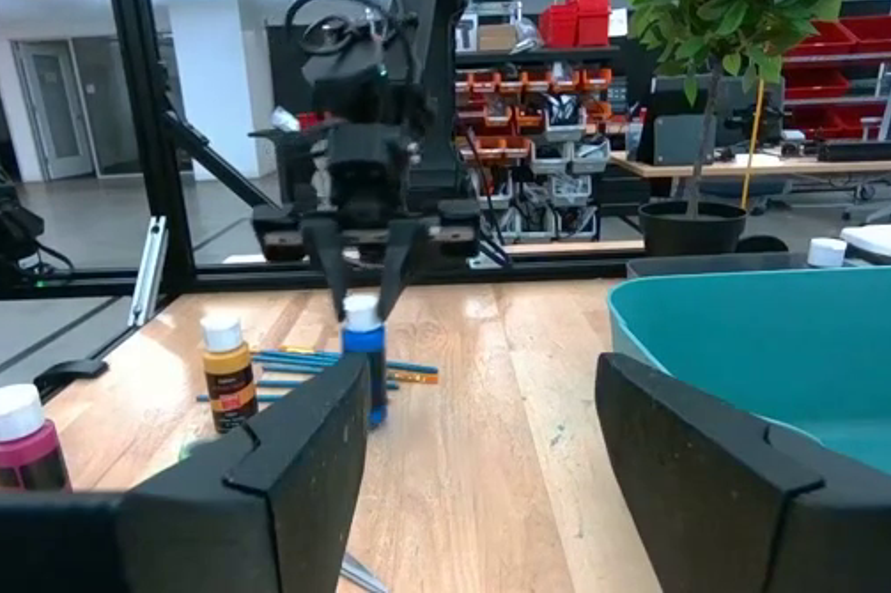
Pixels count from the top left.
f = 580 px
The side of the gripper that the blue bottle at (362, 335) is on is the left.
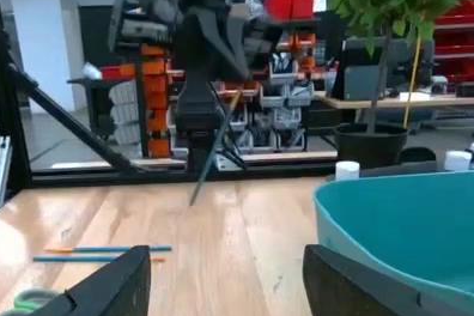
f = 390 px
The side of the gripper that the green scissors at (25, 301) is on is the left.
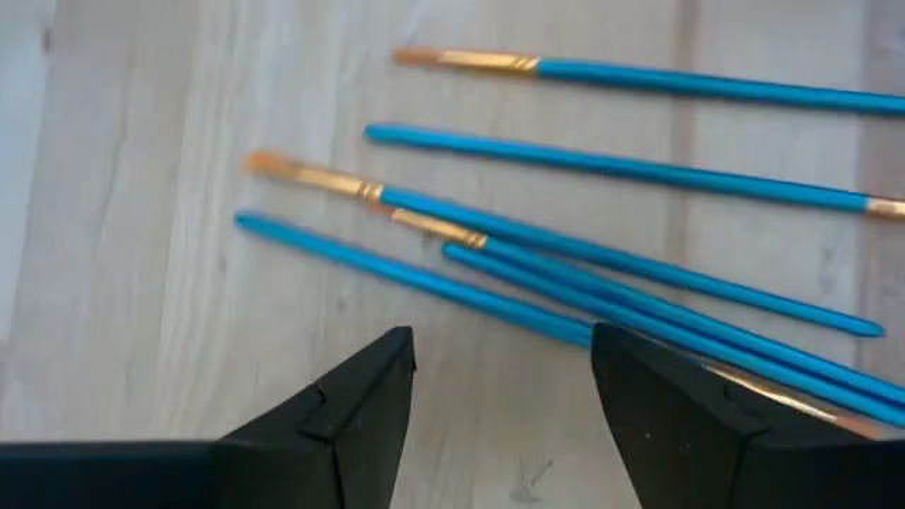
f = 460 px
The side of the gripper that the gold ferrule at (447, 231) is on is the left.
